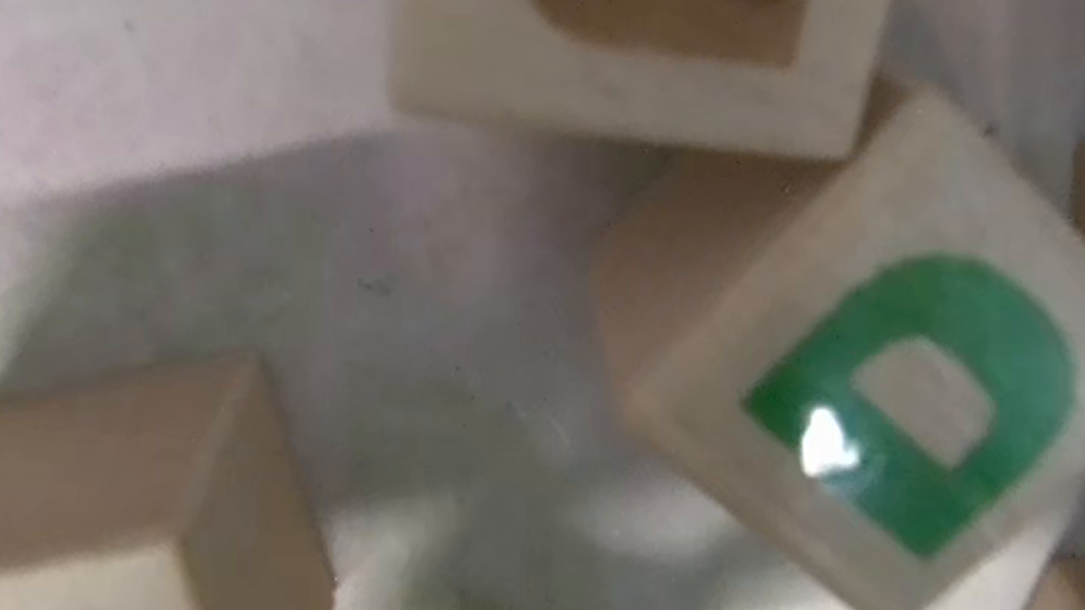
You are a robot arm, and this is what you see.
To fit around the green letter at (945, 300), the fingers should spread 2 cm.
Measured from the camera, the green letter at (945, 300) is 7 cm away.
